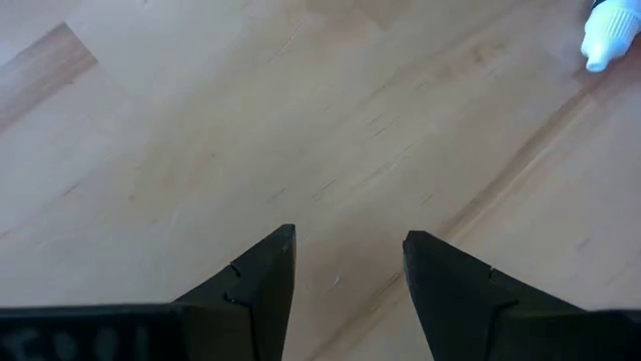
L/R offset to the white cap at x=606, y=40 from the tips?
Right by 0.097 m
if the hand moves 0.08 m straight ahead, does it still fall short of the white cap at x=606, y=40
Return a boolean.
False
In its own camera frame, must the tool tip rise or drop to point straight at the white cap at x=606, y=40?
Up
